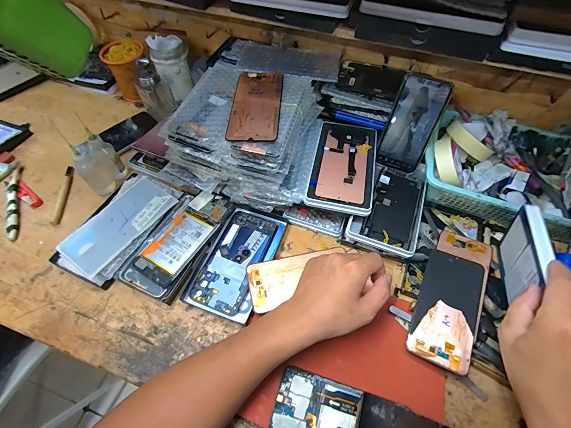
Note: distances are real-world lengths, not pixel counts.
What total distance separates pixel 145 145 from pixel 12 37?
0.998ft

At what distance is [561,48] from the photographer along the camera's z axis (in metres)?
0.347

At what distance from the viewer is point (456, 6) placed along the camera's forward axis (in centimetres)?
35.0

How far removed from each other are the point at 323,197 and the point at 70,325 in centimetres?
38.2

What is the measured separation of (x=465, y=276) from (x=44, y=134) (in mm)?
793

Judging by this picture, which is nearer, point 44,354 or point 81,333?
point 81,333

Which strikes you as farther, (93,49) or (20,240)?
(93,49)

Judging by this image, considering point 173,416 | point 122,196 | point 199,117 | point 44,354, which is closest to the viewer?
point 173,416

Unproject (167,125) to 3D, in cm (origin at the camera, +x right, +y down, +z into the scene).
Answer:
(-17.0, -12.8, 42.0)

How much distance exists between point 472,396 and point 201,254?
391 mm

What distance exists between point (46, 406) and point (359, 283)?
107.8cm

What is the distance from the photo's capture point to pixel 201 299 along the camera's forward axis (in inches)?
16.21

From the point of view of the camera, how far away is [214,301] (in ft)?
1.353

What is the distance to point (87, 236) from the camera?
431 mm

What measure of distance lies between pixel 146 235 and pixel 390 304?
371mm

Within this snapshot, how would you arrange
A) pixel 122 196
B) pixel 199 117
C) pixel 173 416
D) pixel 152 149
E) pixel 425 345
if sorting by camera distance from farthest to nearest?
1. pixel 152 149
2. pixel 122 196
3. pixel 199 117
4. pixel 425 345
5. pixel 173 416

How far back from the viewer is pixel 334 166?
0.462 m

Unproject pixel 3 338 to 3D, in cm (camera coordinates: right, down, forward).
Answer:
(-55.1, 24.3, 58.0)

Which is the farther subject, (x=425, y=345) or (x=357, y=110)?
(x=357, y=110)

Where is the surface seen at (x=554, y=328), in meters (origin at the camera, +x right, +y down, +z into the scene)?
(0.227, 0.096, 0.251)

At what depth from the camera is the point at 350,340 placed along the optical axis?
39.1 centimetres

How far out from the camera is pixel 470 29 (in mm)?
349

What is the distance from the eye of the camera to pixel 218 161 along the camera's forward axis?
427 mm
